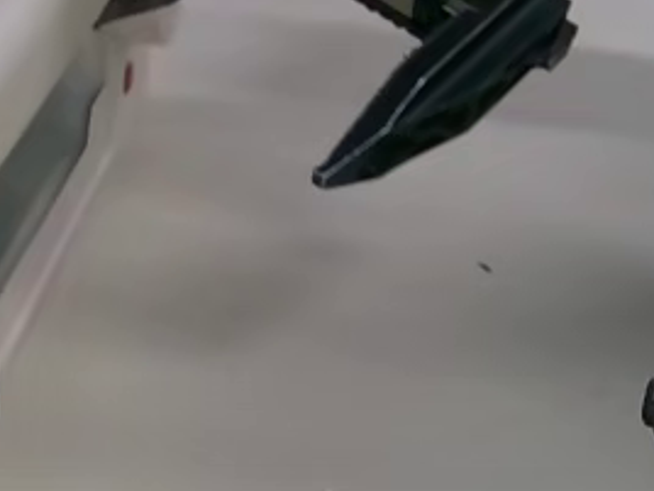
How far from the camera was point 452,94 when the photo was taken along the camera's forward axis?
22.7 cm

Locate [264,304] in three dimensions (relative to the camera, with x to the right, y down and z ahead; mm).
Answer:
(-23, 22, 349)

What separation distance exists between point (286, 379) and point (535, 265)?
0.112 metres

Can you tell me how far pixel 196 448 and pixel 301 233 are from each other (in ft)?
0.348

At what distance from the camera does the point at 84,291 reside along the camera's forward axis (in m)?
0.344

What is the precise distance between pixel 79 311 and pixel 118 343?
0.021 metres

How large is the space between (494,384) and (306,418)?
6.7 centimetres

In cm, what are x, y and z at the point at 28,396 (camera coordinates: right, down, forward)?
(-9.9, 5.0, 30.9)

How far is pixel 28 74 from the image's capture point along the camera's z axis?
7.77 inches

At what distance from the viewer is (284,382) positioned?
0.326m

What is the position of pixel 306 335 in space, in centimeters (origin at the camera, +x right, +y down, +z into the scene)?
(-0.8, 3.2, 34.1)

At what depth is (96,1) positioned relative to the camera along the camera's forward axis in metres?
0.226

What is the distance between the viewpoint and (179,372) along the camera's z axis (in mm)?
323

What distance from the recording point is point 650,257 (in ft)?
1.271

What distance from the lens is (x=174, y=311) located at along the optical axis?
34.3cm

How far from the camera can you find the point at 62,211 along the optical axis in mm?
345
